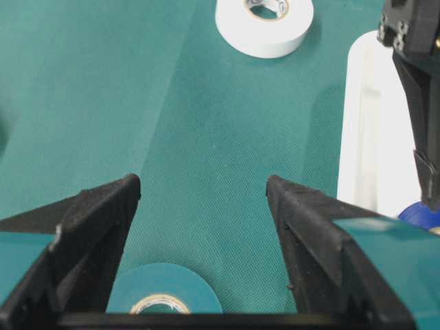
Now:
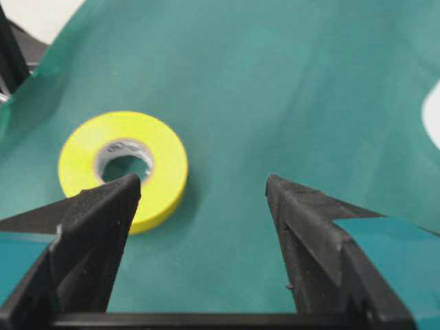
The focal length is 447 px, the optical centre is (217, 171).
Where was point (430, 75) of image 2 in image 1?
out of view
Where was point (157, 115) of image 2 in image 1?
out of view
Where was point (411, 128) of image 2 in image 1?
[204, 33]
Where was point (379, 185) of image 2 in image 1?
[177, 86]
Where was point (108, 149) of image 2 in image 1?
out of view
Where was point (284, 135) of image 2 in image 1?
[85, 60]
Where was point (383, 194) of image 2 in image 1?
[182, 94]
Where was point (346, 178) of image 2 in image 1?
[147, 86]
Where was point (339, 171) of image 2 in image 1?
[140, 82]
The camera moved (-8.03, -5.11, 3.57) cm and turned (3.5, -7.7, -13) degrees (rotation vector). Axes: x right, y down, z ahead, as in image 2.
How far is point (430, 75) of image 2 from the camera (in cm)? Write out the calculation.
In image 1: out of view, so can't triangulate
Depth by eye ≈ 34.6 cm
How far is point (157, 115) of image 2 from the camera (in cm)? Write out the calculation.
In image 1: out of view, so can't triangulate
Depth by eye ≈ 30.5 cm
